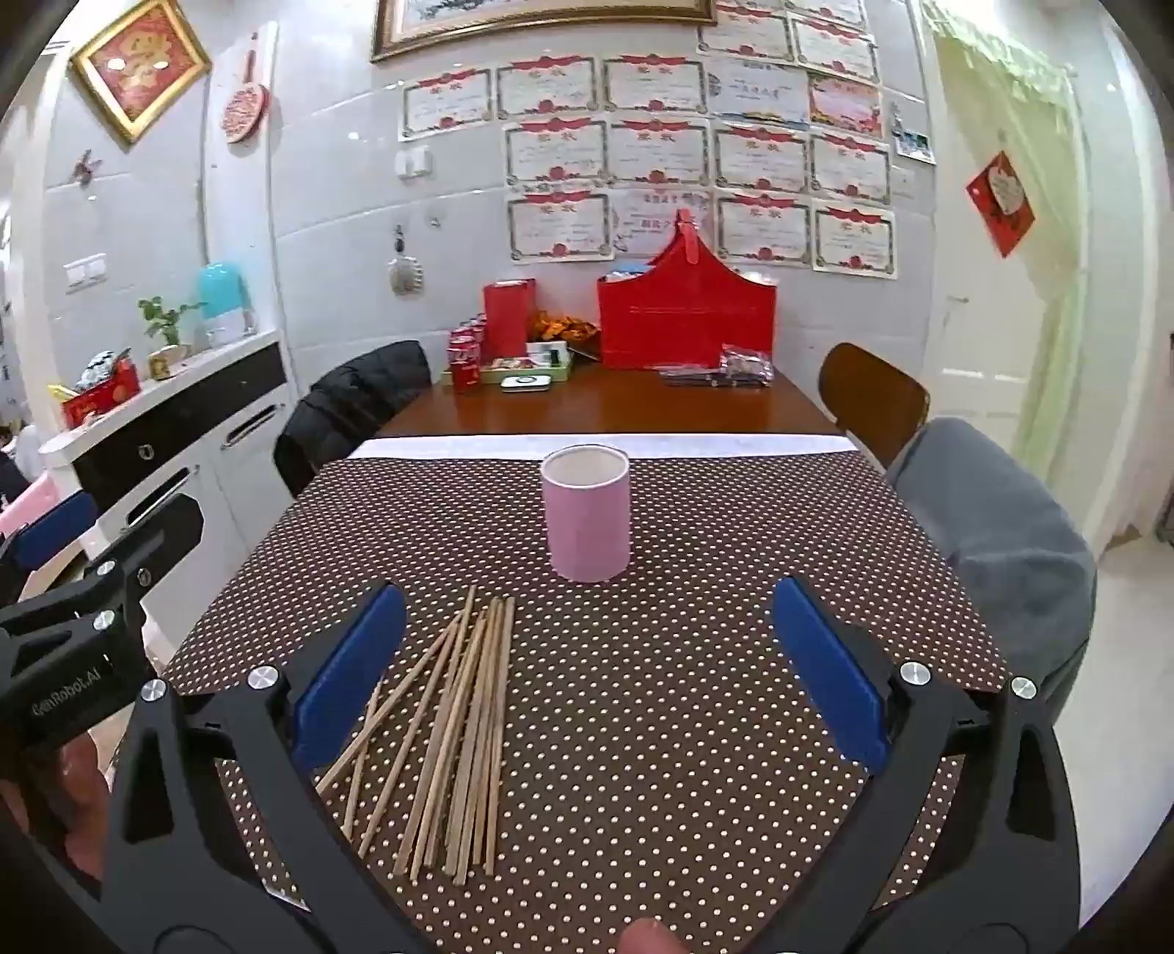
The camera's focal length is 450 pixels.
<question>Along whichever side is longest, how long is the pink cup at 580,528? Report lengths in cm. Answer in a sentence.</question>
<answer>The actual length of the pink cup at 580,528 is close to 13.4 centimeters.</answer>
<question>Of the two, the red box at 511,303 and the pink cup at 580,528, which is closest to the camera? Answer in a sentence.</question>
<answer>When the red box at 511,303 and the pink cup at 580,528 are compared by distance to the camera, the closer is the pink cup.</answer>
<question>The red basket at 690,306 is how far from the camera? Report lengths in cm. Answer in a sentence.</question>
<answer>The camera is separated from the red basket at 690,306 by 95.6 centimeters.</answer>
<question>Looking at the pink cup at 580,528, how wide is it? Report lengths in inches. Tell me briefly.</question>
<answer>The pink cup at 580,528 has a width of 3.1 inches.</answer>
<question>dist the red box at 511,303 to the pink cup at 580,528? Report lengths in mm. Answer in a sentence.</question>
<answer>The estimated distance from the pink cup at 580,528 to the red box at 511,303 is 800 millimeters.</answer>
